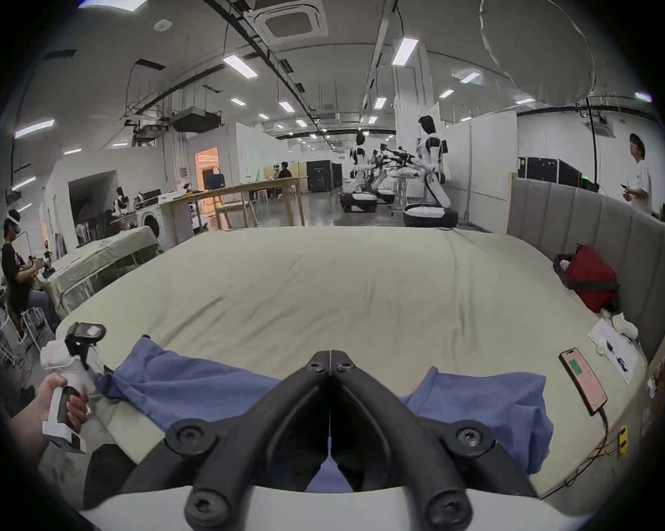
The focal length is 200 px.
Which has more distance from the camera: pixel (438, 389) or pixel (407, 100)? Out of pixel (407, 100) and pixel (438, 389), the one further from the camera is pixel (407, 100).
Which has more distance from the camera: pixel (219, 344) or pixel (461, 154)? Out of pixel (461, 154) and pixel (219, 344), the one further from the camera is pixel (461, 154).
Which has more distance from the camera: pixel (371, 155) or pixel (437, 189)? Out of pixel (437, 189) and pixel (371, 155), the one further from the camera is pixel (371, 155).
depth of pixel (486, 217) In camera coordinates, pixel (486, 217) has a depth of 234 centimeters.
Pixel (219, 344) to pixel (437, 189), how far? Pixel (219, 344) and pixel (437, 189) sit about 262 centimeters from each other.
